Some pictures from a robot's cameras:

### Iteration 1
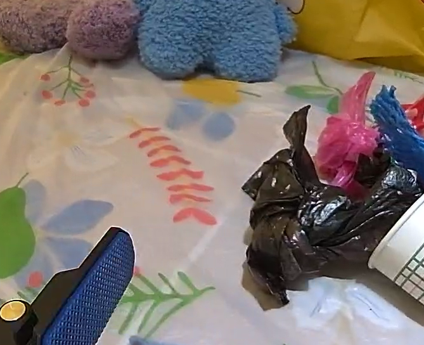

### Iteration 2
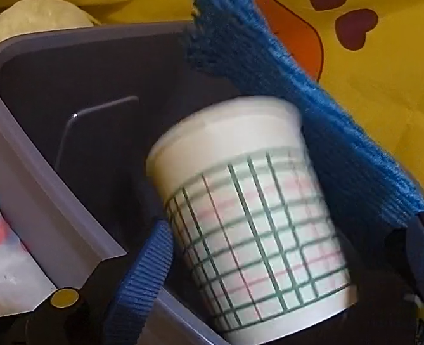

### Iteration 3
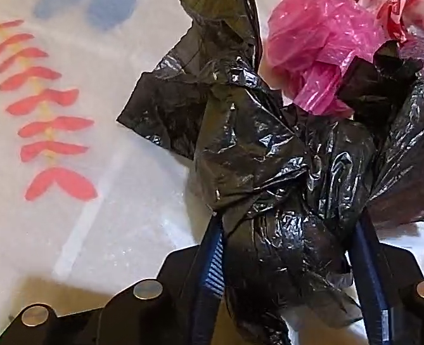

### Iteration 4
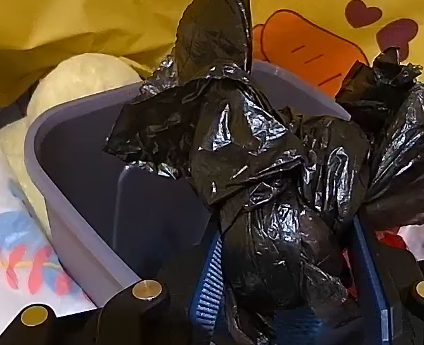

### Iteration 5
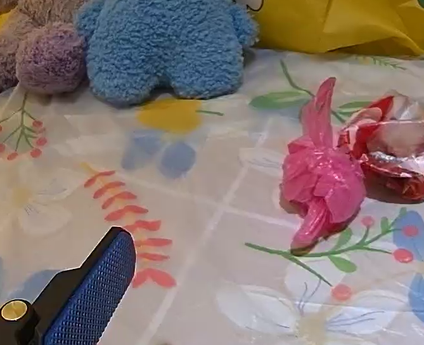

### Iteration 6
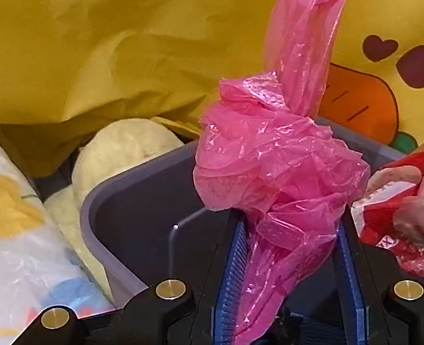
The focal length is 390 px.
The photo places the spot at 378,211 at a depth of 15.7 centimeters.
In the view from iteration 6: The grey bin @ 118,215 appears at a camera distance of 23.4 centimeters.
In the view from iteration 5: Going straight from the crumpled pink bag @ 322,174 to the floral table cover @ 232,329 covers 11.2 centimeters.
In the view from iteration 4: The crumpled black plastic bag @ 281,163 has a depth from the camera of 10.3 centimeters.
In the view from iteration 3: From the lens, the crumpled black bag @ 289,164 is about 10.2 centimeters away.
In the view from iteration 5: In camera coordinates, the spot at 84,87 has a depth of 41.4 centimeters.
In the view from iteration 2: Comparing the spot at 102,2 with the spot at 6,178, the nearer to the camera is the spot at 6,178.
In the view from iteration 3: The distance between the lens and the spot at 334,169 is 10.2 centimeters.
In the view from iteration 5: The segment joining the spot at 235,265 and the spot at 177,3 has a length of 26.1 centimeters.
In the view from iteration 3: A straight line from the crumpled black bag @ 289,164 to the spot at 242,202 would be 1.6 centimeters long.
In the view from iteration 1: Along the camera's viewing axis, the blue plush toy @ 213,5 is 39.6 centimeters out.
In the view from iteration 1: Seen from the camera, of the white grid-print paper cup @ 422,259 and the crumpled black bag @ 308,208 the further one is the crumpled black bag.
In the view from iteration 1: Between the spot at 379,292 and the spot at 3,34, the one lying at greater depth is the spot at 3,34.
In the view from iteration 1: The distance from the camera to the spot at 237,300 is 21.0 centimeters.
